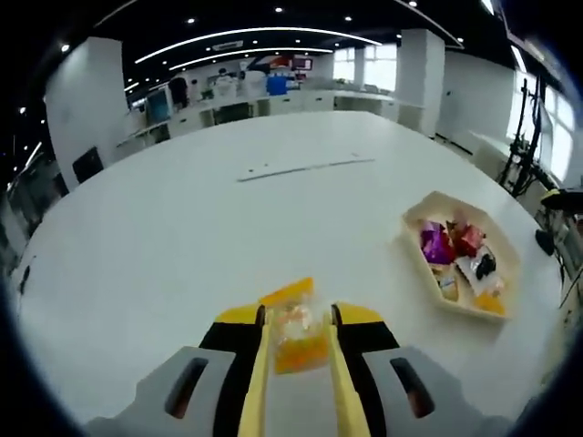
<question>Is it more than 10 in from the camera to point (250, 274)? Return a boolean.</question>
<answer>false</answer>
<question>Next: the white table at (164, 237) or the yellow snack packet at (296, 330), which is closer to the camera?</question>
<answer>yellow snack packet</answer>
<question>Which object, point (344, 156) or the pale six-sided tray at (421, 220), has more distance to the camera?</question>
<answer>point (344, 156)</answer>
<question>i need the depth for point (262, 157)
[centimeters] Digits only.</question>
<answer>41.6</answer>
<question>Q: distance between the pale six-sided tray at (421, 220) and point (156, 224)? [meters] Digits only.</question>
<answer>0.405</answer>
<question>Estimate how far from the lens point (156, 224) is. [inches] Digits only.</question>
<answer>10.1</answer>
